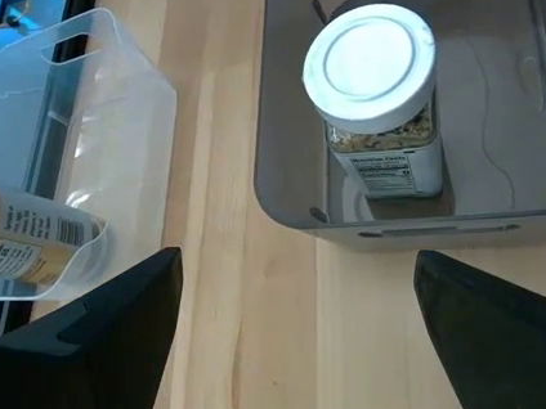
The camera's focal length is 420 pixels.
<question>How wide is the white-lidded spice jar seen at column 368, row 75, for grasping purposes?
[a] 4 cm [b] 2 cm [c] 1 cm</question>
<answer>[a] 4 cm</answer>
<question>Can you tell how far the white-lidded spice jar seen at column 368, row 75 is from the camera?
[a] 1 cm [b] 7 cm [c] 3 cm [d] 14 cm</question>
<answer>[d] 14 cm</answer>
